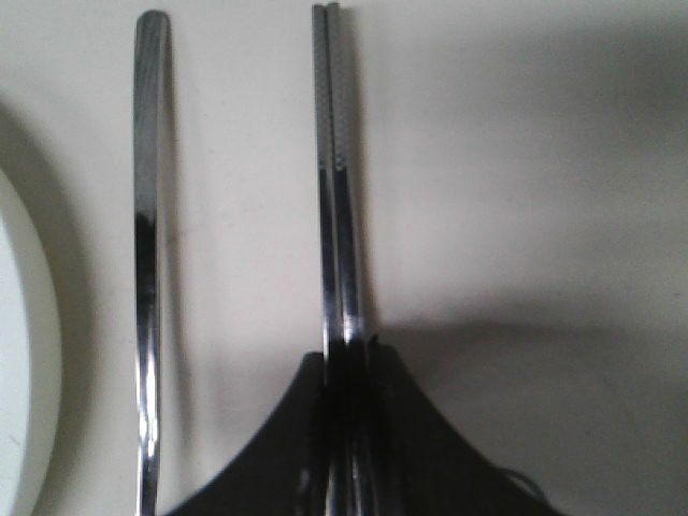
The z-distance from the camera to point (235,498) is 65 millimetres.
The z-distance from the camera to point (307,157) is 137 millimetres.
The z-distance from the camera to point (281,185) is 139 millimetres.
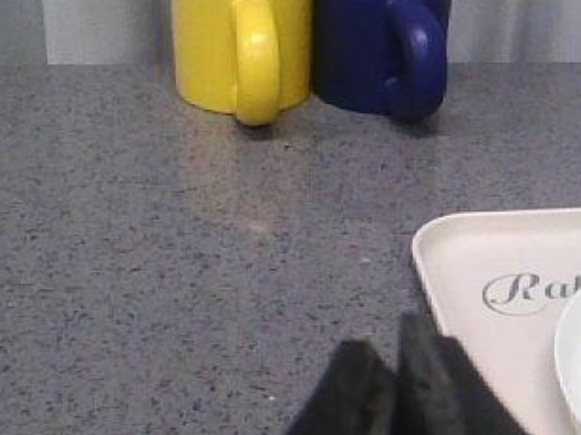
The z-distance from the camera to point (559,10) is 661 millimetres.
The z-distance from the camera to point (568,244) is 449 millimetres.
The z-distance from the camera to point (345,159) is 532 millimetres.
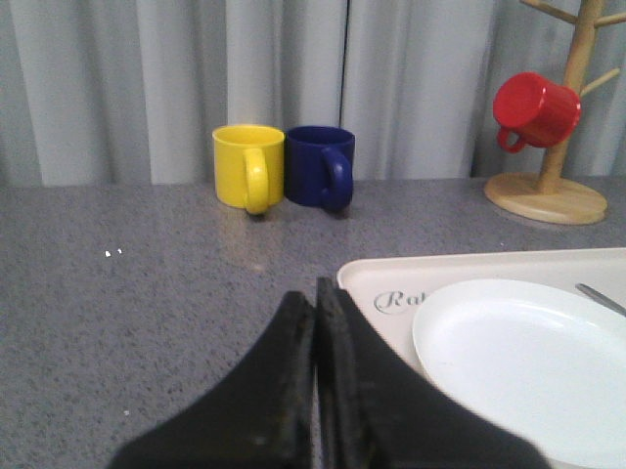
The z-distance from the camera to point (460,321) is 397 millimetres.
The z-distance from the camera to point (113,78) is 622 millimetres.
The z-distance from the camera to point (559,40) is 653 millimetres.
